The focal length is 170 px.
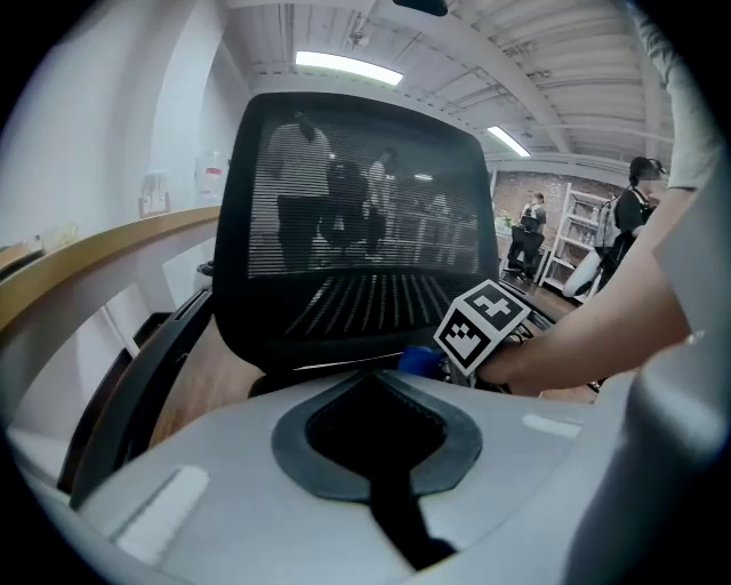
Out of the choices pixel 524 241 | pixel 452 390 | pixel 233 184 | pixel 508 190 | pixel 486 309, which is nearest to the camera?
pixel 452 390

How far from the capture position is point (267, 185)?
7.64 inches

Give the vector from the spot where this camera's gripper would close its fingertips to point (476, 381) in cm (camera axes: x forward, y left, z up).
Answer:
(6.1, -12.4, -5.9)

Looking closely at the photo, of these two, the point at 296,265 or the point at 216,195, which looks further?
the point at 216,195

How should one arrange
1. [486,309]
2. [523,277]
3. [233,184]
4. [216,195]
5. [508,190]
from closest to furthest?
[486,309]
[233,184]
[216,195]
[523,277]
[508,190]

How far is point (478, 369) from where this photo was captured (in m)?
0.162

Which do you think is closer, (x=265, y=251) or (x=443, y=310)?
(x=265, y=251)

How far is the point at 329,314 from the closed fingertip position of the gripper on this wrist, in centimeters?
15.8

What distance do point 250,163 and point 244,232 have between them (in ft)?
0.336

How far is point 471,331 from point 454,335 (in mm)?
23

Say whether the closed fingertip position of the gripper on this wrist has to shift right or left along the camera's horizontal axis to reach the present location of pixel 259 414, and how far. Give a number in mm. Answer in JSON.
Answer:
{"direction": "left", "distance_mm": 53}

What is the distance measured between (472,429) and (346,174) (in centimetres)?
29.6

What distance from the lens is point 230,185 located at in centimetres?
17.4

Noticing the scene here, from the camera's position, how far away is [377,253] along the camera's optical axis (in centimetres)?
25.9

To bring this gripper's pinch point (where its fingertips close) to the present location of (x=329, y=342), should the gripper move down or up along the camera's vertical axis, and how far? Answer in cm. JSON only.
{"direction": "down", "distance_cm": 3.7}

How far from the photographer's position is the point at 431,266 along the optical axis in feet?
0.933

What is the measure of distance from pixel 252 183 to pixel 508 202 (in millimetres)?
5390

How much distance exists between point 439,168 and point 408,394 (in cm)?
35.3

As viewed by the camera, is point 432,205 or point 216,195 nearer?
point 432,205

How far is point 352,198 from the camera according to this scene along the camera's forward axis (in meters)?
0.236

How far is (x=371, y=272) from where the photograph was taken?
0.263 metres

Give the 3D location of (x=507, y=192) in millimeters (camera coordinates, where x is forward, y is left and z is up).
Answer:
(3384, -3671, 2477)

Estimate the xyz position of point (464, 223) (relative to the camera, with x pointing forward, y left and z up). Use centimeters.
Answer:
(28.4, -18.2, 12.0)

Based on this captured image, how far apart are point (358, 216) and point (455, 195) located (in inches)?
7.55

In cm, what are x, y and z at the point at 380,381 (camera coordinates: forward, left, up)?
(9.4, -0.9, -5.5)

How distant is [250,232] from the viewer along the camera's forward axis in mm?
190

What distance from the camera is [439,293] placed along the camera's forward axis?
0.297 meters
